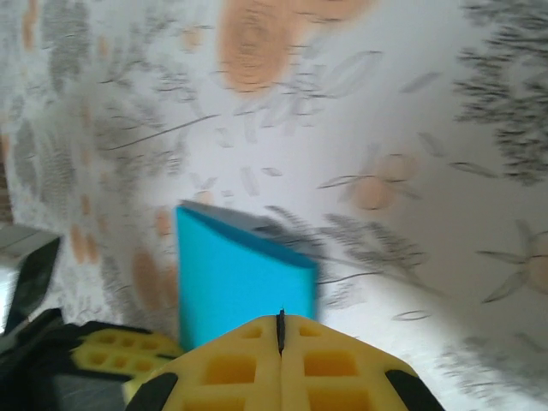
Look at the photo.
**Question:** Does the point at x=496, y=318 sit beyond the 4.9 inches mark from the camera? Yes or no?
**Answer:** No.

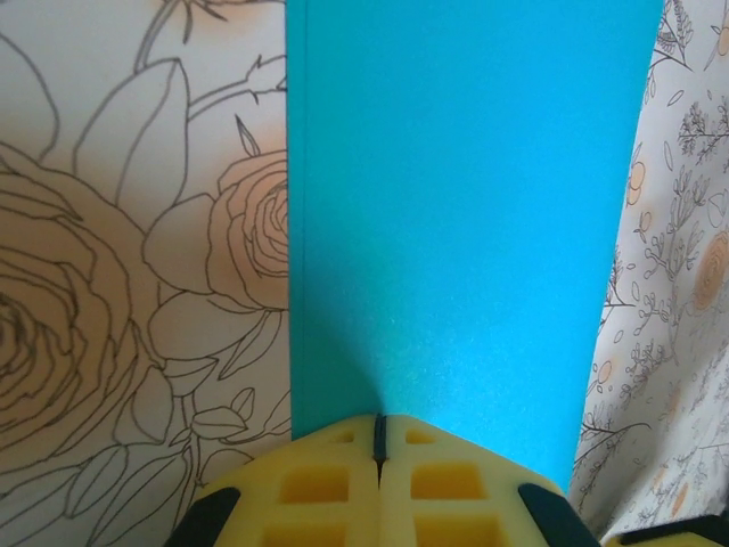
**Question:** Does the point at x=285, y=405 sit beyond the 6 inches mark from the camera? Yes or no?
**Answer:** No.

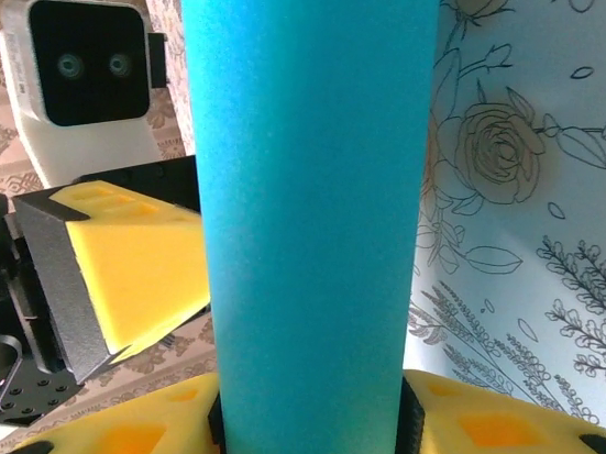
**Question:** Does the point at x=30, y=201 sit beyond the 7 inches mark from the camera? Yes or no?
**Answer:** No.

